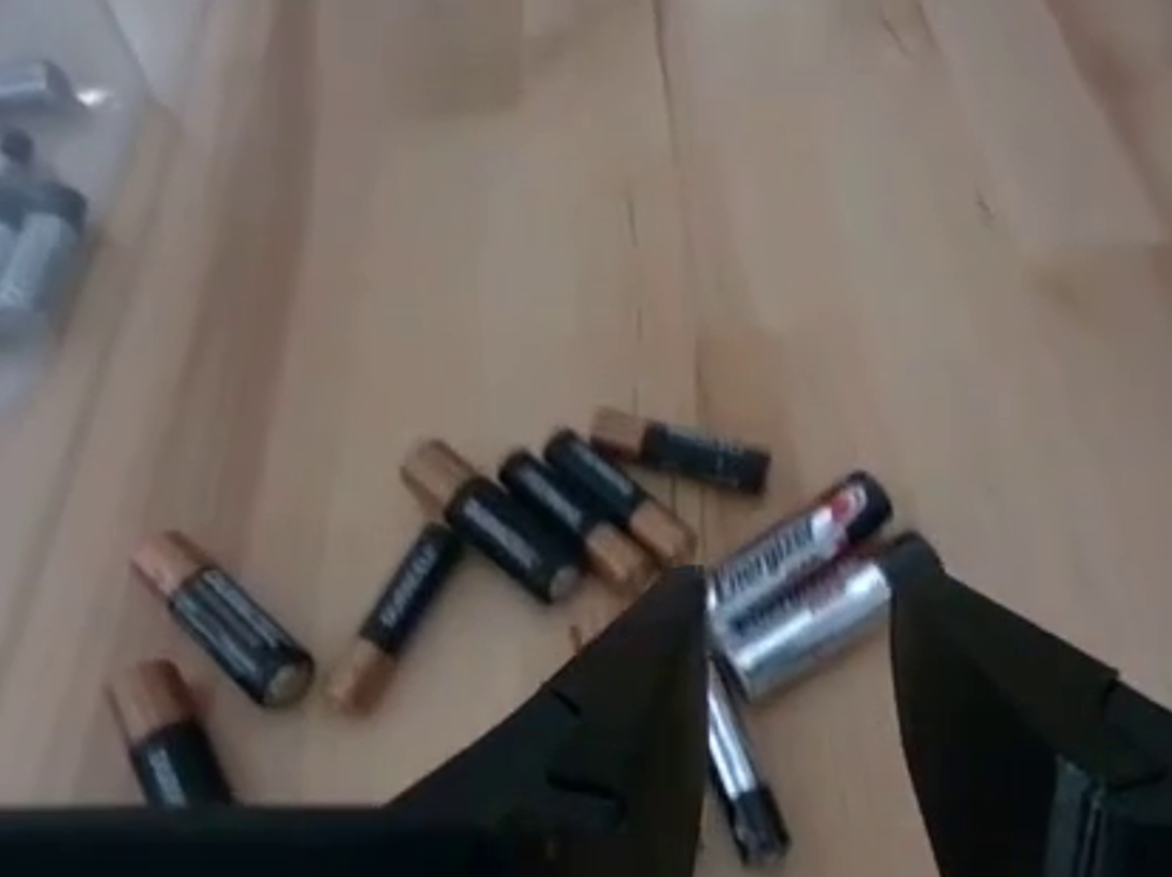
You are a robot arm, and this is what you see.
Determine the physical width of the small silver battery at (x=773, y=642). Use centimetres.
1.4
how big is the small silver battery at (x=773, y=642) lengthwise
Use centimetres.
4.9
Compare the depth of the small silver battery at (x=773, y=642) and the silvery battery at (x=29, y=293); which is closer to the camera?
small silver battery
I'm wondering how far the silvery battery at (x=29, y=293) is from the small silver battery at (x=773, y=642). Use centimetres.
22.2
